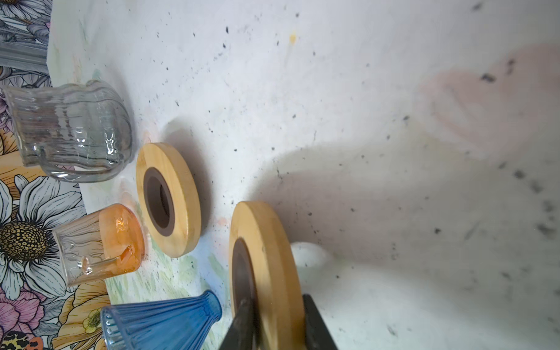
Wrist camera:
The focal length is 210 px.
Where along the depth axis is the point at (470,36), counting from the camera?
The depth is 0.073 m.
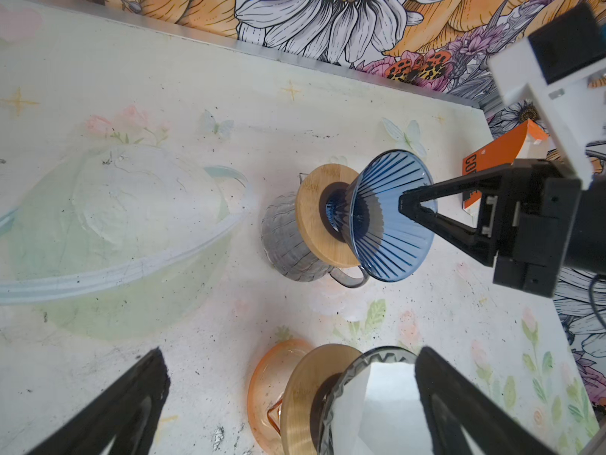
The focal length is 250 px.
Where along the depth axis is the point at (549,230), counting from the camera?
The depth is 0.145 m.
